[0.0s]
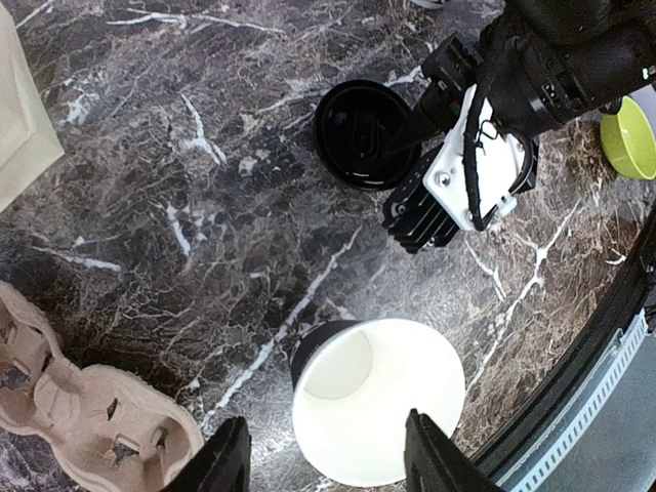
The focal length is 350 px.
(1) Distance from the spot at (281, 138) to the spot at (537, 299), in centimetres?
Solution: It's about 28.5 cm.
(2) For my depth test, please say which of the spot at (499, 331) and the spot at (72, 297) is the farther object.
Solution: It's the spot at (499, 331).
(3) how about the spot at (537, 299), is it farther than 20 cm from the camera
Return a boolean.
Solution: True
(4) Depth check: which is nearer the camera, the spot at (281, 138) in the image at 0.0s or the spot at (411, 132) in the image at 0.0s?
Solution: It looks like the spot at (411, 132) in the image at 0.0s is nearer.
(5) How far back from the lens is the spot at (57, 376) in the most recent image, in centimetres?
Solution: It's about 17.8 cm away.
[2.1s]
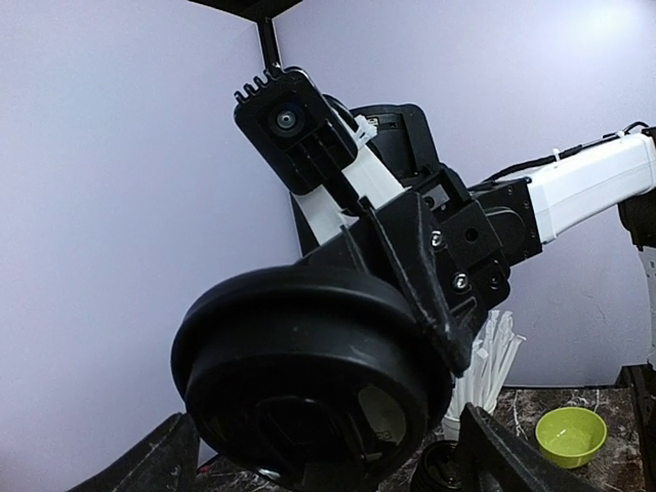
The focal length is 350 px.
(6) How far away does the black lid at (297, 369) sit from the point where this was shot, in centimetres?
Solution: About 7.7 cm.
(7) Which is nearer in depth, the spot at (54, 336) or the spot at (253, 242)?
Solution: The closer one is the spot at (54, 336).
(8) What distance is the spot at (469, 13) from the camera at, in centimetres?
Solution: I'd estimate 54.7 cm.
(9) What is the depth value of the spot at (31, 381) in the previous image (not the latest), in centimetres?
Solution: I'd estimate 20.2 cm.
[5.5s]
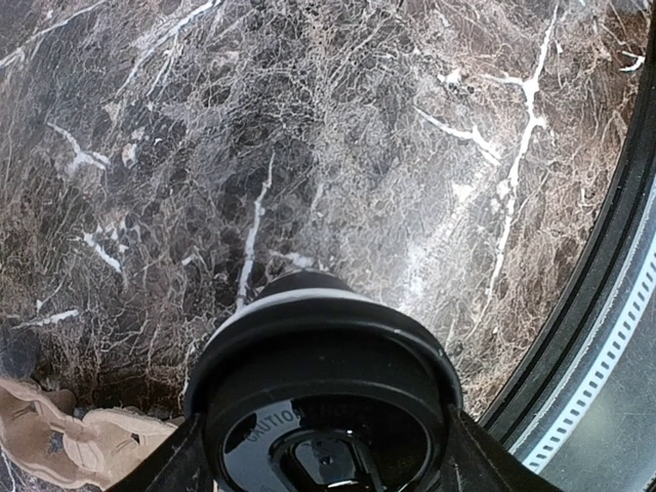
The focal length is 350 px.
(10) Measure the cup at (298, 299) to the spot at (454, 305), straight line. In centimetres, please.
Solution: Roughly 17.7 cm in a straight line.
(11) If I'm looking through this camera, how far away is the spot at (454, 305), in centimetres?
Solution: I'd estimate 23.2 cm.
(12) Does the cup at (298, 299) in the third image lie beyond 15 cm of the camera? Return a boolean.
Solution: False
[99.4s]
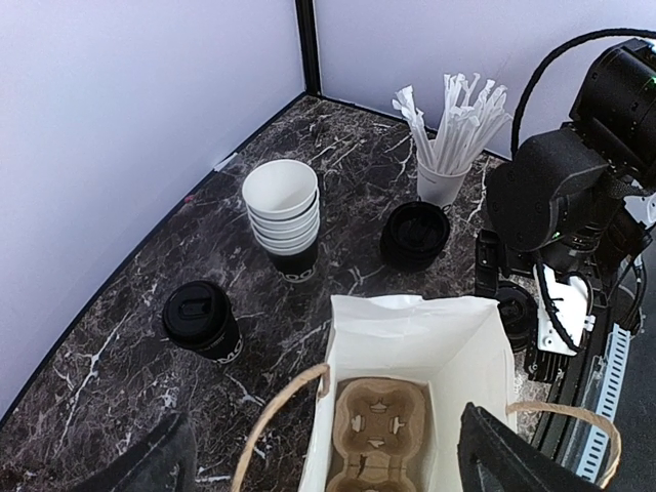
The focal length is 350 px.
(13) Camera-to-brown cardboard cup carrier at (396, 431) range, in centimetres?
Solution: About 36.9 cm from the camera.
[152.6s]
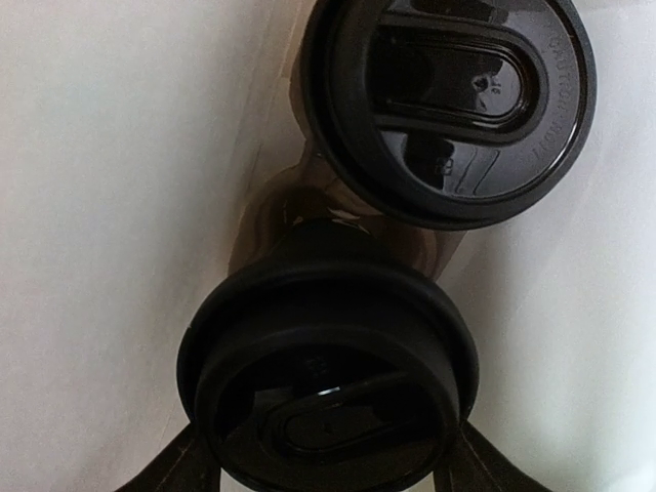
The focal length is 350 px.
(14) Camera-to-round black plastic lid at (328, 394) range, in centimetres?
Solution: I'd say 6.8 cm.
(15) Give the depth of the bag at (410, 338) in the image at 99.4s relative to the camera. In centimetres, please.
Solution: The camera is 26.3 cm from the bag at (410, 338) in the image at 99.4s.
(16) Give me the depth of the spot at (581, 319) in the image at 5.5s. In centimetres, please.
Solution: It's 24.2 cm away.
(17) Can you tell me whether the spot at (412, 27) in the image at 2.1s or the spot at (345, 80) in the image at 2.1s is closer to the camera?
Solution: the spot at (412, 27) in the image at 2.1s
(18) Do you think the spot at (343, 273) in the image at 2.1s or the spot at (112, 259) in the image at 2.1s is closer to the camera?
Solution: It looks like the spot at (343, 273) in the image at 2.1s is nearer.
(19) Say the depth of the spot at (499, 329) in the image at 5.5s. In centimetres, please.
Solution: About 23.7 cm from the camera.
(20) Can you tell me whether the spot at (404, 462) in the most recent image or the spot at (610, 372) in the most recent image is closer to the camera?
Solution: Looks like the spot at (404, 462) in the most recent image.
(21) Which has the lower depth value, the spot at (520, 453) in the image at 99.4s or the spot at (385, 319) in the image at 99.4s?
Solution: The nearer one is the spot at (520, 453) in the image at 99.4s.
